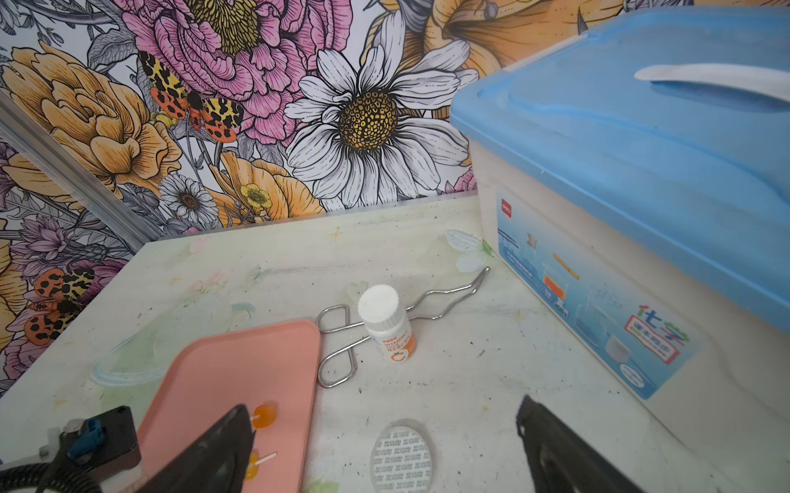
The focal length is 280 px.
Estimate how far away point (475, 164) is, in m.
0.30
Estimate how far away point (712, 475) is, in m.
0.20
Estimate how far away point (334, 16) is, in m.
0.36
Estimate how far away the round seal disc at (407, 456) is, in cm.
25.4
